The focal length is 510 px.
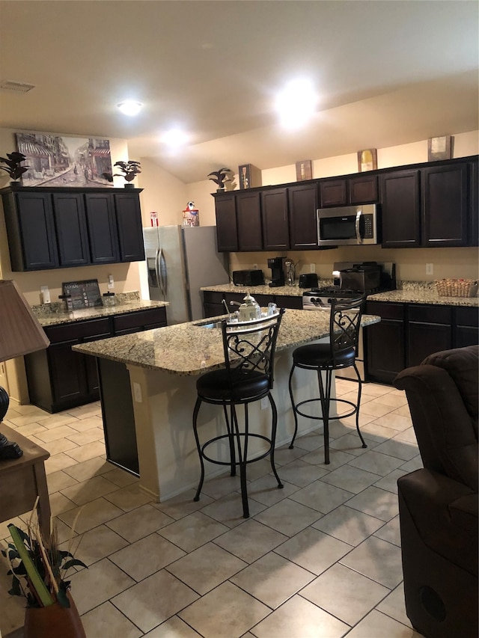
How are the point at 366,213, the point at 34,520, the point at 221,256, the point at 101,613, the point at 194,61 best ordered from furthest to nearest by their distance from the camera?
1. the point at 221,256
2. the point at 366,213
3. the point at 194,61
4. the point at 34,520
5. the point at 101,613

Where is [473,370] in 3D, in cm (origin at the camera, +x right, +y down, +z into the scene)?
(87, 19, 192)

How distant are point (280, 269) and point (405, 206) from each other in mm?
1928

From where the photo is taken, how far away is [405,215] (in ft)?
16.2

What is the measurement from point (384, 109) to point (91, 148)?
116 inches

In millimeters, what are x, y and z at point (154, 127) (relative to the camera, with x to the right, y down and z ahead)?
(-852, -1922, 5156)

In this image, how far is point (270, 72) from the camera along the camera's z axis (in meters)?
3.56

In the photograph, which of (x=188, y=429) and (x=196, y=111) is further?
(x=196, y=111)

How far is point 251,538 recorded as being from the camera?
2.66 metres

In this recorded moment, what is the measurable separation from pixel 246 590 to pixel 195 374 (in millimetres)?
1015

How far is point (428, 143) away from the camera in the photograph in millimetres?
4922

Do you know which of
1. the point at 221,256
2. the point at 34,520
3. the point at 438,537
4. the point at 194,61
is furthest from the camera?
the point at 221,256

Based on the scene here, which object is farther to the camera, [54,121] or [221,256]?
[221,256]

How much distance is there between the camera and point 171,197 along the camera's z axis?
24.6ft

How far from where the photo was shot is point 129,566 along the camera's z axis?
2.50 m

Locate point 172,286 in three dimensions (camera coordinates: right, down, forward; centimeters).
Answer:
(-88, -43, 673)

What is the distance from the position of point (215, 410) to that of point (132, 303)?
270 cm

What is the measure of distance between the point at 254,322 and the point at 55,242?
122 inches

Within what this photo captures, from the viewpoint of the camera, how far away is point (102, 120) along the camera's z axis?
4652 millimetres

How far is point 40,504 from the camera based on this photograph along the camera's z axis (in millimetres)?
2242

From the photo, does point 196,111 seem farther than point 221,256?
No

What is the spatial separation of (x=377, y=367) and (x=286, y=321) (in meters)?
1.70

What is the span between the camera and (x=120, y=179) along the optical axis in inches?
226
